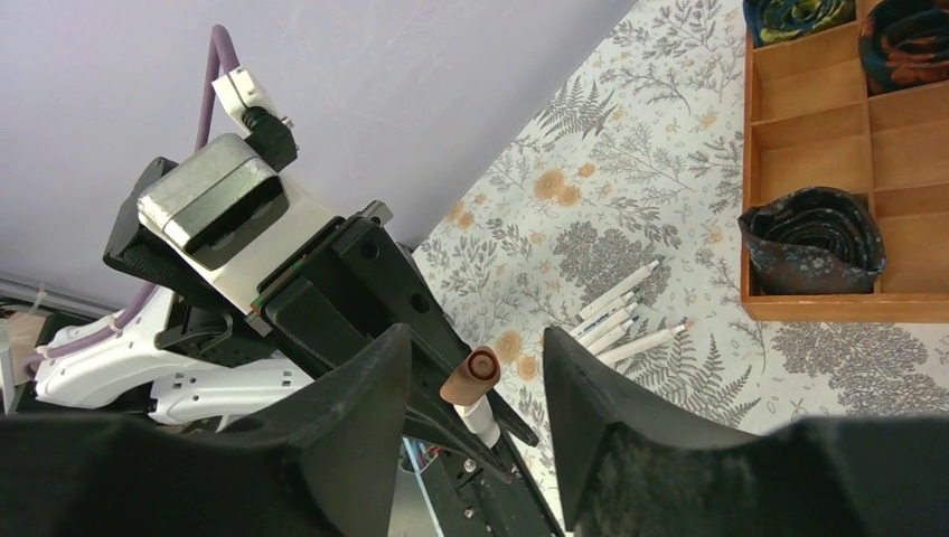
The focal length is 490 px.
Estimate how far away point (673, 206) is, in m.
0.515
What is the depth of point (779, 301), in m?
0.374
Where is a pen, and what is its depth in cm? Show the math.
Pixel: (640, 274)
Opposite edges: (581, 316), (663, 259)
Apparent span = √((663 - 581)² + (316 - 259)²) = 100 px
Actual span ≈ 10.3 cm
Distance = focal length × actual span / apparent span = 490 × 10.3 / 100 = 50.5 cm
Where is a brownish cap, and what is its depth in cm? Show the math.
Pixel: (476, 375)
Opposite edges: (458, 365), (486, 393)
Apparent span = √((486 - 458)² + (393 - 365)²) = 40 px
Actual span ≈ 1.3 cm
Distance = focal length × actual span / apparent span = 490 × 1.3 / 40 = 15.9 cm
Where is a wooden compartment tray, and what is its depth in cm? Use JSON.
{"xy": [852, 140], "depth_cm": 42.5}
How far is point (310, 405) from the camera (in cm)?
8.2
